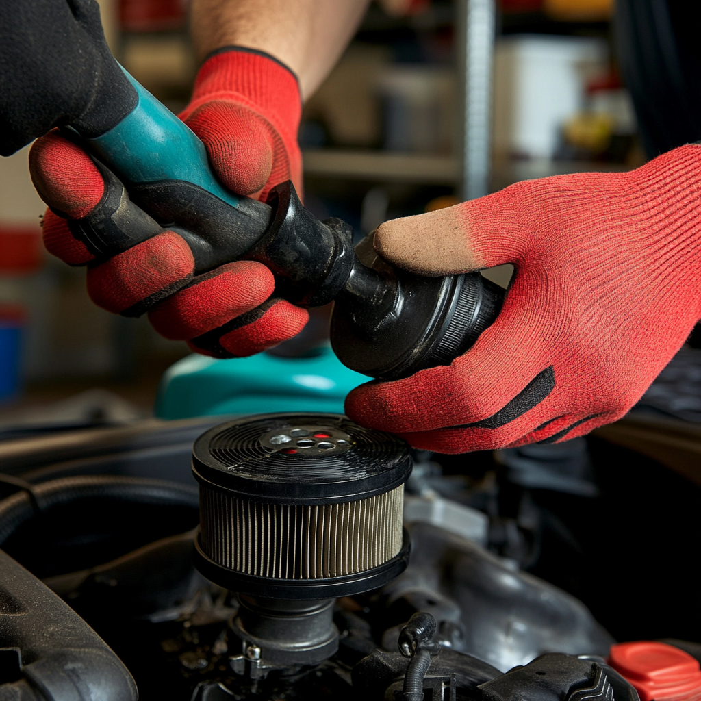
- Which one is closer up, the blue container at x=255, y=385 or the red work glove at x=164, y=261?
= red work glove
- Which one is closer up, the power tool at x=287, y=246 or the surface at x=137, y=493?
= power tool at x=287, y=246
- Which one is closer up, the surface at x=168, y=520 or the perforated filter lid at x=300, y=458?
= perforated filter lid at x=300, y=458
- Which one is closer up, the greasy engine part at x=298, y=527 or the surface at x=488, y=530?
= greasy engine part at x=298, y=527
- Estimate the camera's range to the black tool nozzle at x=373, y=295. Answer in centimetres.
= 47.5
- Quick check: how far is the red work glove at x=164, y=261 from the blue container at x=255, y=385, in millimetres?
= 314
